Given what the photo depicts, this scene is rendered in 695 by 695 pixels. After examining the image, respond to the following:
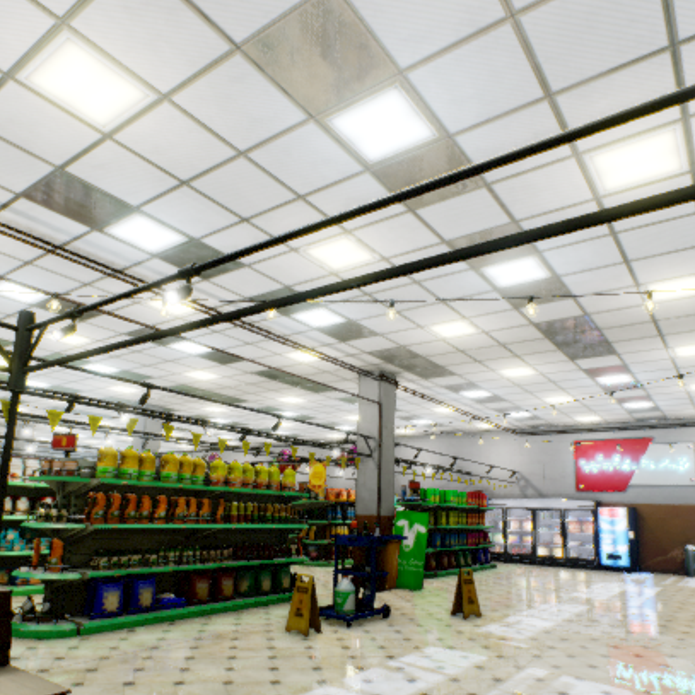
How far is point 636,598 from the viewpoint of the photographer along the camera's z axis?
11207mm

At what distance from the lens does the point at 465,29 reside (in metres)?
4.21

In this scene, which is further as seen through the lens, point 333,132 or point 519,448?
point 519,448

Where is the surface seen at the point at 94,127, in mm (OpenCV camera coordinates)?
(-2331, -1984, 5281)

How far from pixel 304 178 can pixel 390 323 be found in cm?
451

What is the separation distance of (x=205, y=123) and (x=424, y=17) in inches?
83.8

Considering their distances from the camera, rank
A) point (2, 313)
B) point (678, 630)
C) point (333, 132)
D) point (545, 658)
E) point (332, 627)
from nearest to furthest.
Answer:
1. point (333, 132)
2. point (545, 658)
3. point (332, 627)
4. point (678, 630)
5. point (2, 313)

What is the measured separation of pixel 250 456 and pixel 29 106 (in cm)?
2553

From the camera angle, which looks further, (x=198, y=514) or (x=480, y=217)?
(x=198, y=514)

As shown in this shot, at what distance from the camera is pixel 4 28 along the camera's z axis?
14.1 feet

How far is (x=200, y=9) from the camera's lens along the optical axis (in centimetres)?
411

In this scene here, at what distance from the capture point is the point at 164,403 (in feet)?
59.9

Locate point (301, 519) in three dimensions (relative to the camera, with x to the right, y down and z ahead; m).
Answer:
(-0.86, 3.25, 9.84)

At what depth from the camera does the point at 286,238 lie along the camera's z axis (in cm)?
356

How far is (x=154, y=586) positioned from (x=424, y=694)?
172 inches

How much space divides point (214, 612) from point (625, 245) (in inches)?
303

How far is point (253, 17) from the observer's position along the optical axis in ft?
13.7

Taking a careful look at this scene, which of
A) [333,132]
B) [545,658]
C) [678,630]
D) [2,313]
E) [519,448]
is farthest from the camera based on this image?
[519,448]

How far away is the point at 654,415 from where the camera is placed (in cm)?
1764

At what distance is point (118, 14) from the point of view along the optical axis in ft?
13.6

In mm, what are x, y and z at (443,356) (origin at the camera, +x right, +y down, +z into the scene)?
(2069, 259, 11941)

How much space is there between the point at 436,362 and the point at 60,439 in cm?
795

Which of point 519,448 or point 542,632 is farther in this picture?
point 519,448
